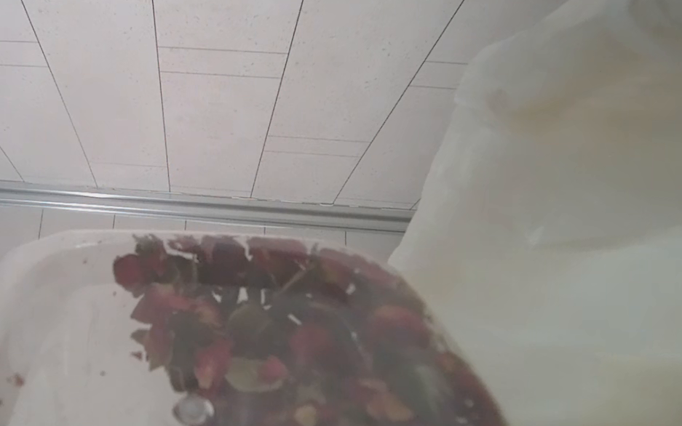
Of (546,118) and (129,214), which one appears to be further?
(129,214)

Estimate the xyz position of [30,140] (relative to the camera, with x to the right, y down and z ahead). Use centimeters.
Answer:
(-40.3, -8.9, 55.8)

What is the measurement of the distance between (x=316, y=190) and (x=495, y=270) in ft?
1.713

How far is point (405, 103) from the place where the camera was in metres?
0.570

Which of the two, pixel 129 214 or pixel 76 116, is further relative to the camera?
pixel 129 214

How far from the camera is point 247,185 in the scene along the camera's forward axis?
0.724m

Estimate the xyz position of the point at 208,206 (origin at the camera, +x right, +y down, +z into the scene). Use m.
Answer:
(-0.209, -0.008, 0.749)

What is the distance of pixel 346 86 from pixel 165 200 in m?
0.353

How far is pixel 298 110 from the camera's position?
0.561m

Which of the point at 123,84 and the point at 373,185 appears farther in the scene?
the point at 373,185

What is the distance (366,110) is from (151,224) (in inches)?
14.80

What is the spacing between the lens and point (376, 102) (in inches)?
22.25

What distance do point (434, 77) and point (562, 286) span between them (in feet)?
1.086

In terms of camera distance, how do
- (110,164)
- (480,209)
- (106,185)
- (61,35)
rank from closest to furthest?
(480,209) → (61,35) → (110,164) → (106,185)

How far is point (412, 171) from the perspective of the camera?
2.323ft

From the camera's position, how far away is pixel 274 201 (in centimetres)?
77.0

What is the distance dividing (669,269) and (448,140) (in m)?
0.096

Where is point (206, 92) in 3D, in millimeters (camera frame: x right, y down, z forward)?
(-146, -122, 514)

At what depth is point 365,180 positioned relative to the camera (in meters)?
0.724

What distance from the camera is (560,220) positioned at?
211mm

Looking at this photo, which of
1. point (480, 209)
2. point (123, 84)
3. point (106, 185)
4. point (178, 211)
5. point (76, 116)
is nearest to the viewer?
point (480, 209)

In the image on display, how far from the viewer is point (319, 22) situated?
44.6cm

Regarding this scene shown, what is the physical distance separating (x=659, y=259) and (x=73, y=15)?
0.424 meters
